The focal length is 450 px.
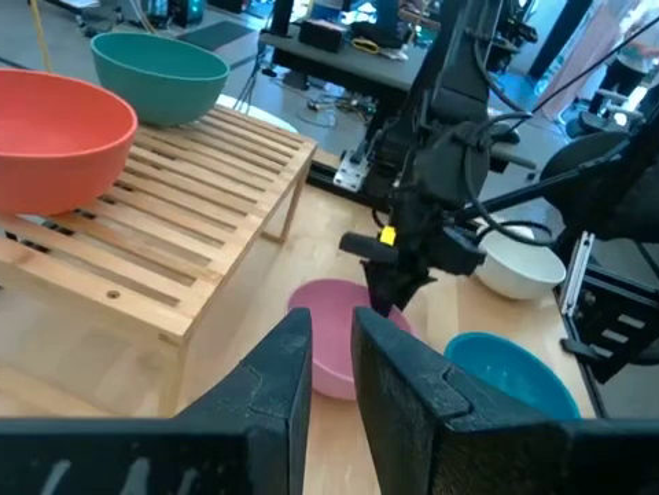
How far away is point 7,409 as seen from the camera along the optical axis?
0.36 m

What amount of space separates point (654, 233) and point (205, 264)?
4.659 feet

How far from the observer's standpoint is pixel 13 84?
34.2cm

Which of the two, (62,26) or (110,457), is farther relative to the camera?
(62,26)

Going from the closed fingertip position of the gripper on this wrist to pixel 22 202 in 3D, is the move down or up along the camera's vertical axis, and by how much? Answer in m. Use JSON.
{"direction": "up", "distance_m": 0.051}

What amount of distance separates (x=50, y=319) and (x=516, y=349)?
1.742 ft

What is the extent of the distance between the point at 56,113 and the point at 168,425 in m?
0.42

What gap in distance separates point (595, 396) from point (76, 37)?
4320 millimetres

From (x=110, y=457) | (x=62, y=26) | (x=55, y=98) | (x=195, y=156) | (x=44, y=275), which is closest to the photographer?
(x=110, y=457)

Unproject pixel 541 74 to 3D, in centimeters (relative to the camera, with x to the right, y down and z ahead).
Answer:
(234.4, -191.6, 513.0)

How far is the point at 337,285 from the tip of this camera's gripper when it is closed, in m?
0.42

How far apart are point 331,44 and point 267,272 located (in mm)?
796

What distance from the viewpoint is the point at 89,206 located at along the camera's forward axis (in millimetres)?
346

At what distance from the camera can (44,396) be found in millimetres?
378

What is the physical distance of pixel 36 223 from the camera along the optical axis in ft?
1.04

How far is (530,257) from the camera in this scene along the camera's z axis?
0.79m

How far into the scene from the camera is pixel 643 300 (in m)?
0.86

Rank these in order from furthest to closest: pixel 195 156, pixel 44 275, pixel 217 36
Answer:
pixel 217 36 > pixel 195 156 > pixel 44 275

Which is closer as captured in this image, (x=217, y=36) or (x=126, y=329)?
(x=126, y=329)

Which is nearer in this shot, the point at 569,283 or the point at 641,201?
the point at 569,283

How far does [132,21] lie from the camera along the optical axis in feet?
13.62

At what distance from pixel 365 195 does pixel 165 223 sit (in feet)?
1.78

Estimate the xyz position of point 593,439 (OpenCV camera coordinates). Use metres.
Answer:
(0.021, 0.015, 0.036)

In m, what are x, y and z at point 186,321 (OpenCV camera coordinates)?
(-0.096, 0.049, 0.288)

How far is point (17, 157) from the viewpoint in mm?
256

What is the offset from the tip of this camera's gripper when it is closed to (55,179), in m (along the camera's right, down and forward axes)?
(-0.182, -0.065, 0.169)

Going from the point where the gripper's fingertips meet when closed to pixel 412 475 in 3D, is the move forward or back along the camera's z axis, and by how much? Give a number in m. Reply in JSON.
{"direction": "back", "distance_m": 0.043}
